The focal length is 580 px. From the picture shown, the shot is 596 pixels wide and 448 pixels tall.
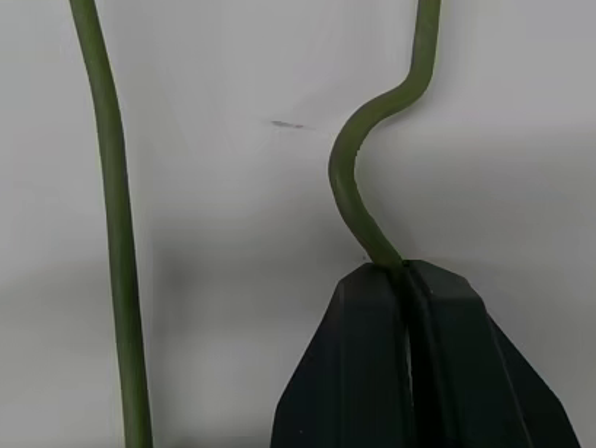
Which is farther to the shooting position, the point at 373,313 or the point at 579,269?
the point at 579,269

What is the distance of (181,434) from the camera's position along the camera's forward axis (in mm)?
101

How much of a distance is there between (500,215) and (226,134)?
5.5 centimetres

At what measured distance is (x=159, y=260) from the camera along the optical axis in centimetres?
10.6

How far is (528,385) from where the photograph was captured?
0.066 meters

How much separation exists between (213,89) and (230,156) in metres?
0.014

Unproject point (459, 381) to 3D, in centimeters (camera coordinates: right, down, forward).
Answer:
(1.9, 1.8, 6.5)

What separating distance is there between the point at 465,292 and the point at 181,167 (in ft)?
0.193

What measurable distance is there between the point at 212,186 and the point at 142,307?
2.6 cm

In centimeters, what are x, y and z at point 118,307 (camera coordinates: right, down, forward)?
(-3.1, 1.5, 10.3)

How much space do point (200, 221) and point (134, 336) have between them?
0.077 feet

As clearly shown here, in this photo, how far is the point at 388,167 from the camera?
0.363 ft

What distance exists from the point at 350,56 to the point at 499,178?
38mm

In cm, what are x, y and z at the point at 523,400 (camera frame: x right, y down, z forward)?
(2.6, 2.0, 6.5)

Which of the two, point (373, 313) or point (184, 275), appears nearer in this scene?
point (373, 313)

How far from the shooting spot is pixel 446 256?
0.352 feet

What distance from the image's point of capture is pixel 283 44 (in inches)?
4.58

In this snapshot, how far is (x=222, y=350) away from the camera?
0.102 meters

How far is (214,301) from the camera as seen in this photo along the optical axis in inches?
4.12

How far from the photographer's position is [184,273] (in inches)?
4.22
